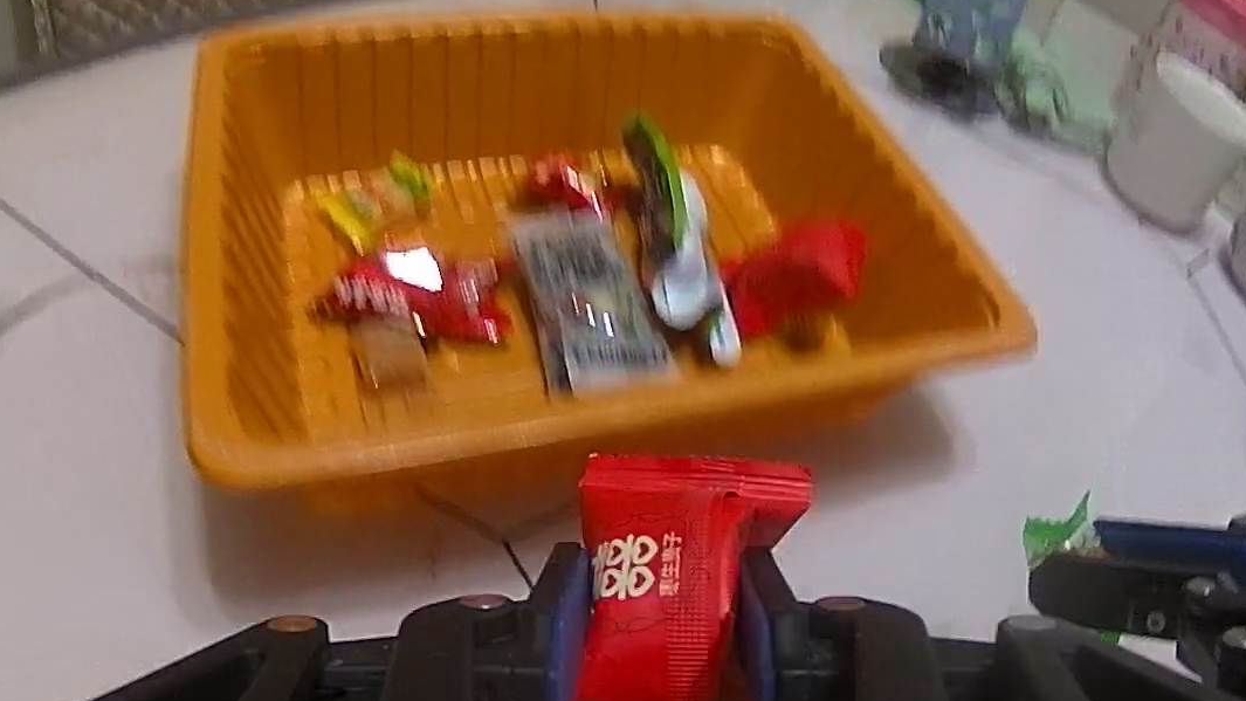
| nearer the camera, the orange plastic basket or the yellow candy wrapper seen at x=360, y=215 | yellow candy wrapper |
